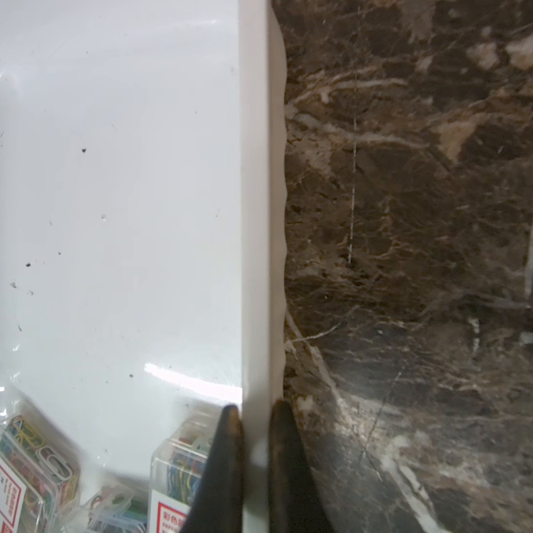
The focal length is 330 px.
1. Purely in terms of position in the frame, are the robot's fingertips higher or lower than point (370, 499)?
Higher.
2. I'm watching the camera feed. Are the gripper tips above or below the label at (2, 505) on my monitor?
Above.
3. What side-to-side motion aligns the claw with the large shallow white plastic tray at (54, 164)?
Left: 11.2 cm.
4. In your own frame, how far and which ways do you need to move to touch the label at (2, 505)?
Left: 14.7 cm / down: 12.3 cm / forward: 4.0 cm.
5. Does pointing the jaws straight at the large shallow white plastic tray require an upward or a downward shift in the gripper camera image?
Up.
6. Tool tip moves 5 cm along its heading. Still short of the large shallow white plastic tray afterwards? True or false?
True.
